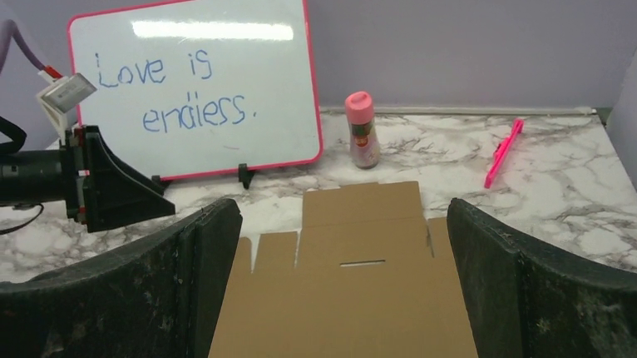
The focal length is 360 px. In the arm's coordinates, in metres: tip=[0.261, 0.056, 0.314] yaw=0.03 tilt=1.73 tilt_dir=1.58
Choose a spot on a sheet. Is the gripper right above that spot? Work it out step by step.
Sheet: at (358, 291)
Where the gripper would land: below the image
Offset right in the image ≈ -0.027 m
Offset up in the image ≈ 0.131 m
Image right, in the arm's axes = (cos(yaw), sin(yaw)) = (cos(0.03), sin(0.03)) = (1.000, 0.030)
Image up, in the arm's axes = (-sin(yaw), cos(yaw)) = (-0.030, 1.000)
Move = offset right × image right + offset up × image up = -0.027 × (1.000, 0.030) + 0.131 × (-0.030, 1.000) = (-0.031, 0.130) m
Goal = tip + move = (0.261, 0.056) + (-0.031, 0.130) = (0.230, 0.186) m
Length of the move = √((-0.031)² + 0.130²) = 0.134 m
Lined up (within 0.02 m)? 0.134 ≥ 0.02, so no
